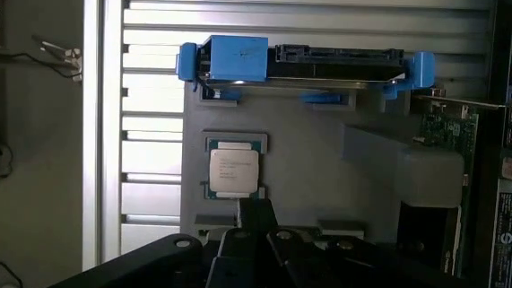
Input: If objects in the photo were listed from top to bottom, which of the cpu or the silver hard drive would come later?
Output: The cpu
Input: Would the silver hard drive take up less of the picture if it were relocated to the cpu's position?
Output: Yes
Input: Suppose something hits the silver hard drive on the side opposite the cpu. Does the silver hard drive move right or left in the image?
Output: Left
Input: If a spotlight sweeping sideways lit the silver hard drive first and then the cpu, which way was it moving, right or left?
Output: Left
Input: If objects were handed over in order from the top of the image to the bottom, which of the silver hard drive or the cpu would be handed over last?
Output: The cpu
